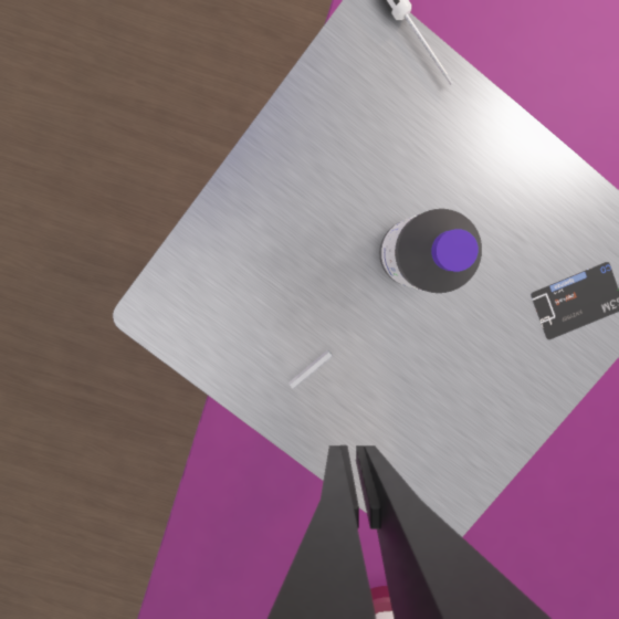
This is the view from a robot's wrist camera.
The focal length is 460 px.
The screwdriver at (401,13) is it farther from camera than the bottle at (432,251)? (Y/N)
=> Y.
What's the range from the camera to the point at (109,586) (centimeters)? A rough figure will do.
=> 146
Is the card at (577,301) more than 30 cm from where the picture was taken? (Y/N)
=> Y.
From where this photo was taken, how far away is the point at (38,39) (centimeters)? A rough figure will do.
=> 128
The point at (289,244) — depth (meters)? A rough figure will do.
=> 0.47
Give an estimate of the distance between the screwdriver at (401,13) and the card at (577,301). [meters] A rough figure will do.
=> 0.33
